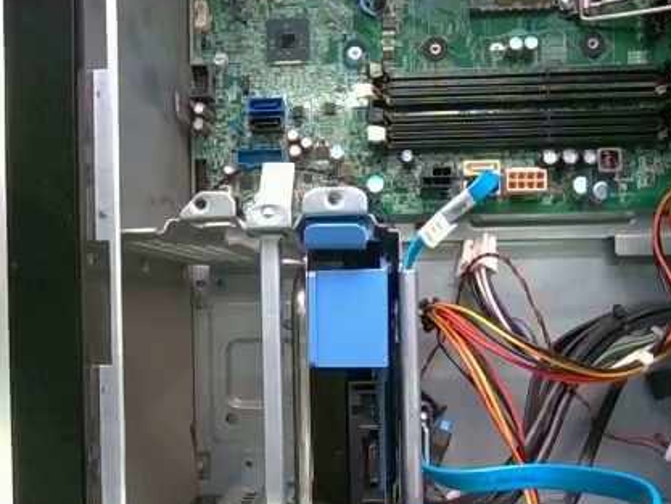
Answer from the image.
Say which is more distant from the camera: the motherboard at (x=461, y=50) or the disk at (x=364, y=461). Probably the motherboard.
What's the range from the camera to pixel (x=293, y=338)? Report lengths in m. Looks like 0.180 m.
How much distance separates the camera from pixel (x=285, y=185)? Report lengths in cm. The depth is 25.8 cm.
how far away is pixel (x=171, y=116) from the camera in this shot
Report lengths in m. Looks like 0.298 m.
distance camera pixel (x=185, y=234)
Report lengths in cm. I'd say 19.4 cm.
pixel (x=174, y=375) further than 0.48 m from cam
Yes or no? No
